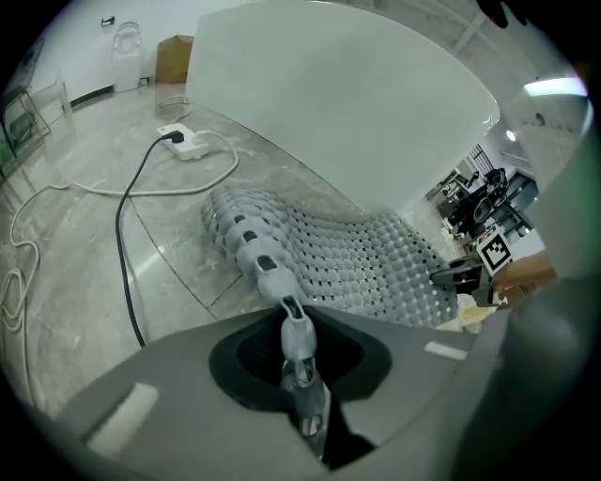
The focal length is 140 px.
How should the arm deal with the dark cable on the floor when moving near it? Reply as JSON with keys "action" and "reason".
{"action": "keep clear of it and don't pull on it", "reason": "it could snag or come unplugged"}
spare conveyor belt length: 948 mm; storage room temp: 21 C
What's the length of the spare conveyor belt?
The spare conveyor belt is 948 mm long.
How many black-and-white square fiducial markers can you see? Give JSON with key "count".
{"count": 1}
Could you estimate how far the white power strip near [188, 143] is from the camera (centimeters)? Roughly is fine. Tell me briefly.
Approximately 28cm.
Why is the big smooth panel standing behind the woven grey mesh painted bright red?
It isn't red; that panel is white.
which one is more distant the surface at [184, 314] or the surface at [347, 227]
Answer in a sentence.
The surface at [347, 227] is deeper.
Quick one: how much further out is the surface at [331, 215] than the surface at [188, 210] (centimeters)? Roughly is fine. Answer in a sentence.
It's 12cm farther away.
